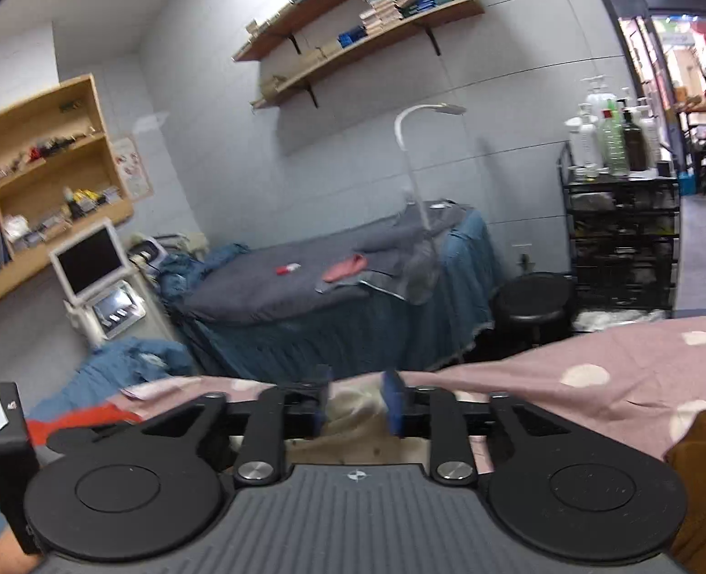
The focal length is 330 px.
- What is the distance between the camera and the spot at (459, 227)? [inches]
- 41.3 inches
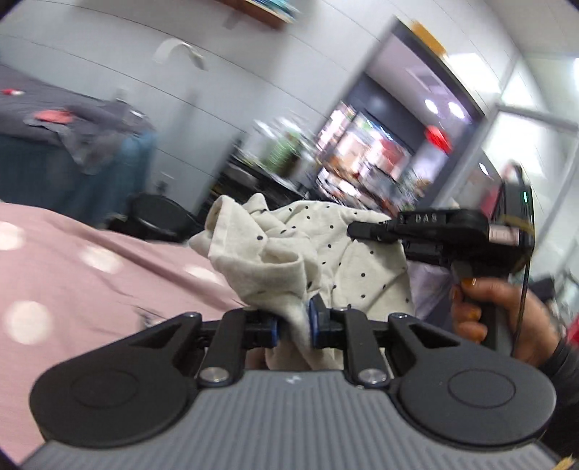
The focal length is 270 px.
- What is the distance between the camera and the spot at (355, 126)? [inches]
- 167.2 inches
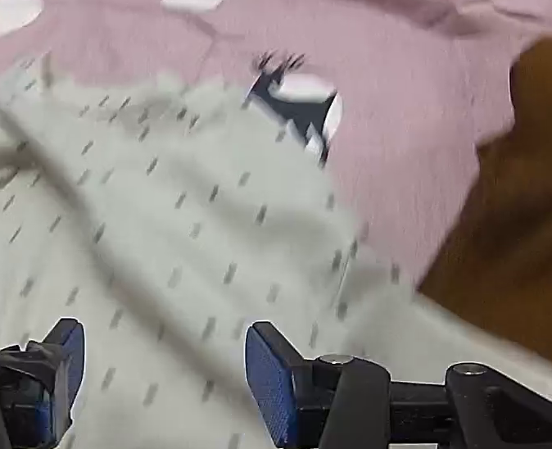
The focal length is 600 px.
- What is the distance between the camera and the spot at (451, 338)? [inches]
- 7.4 inches
